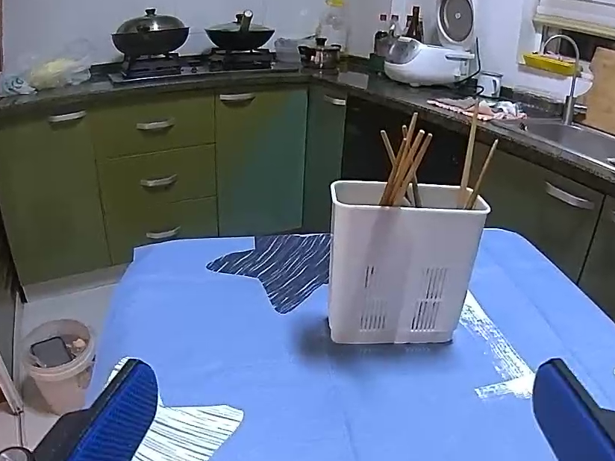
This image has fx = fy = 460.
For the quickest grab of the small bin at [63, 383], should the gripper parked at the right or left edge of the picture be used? Left
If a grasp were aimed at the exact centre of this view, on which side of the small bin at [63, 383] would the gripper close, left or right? Right
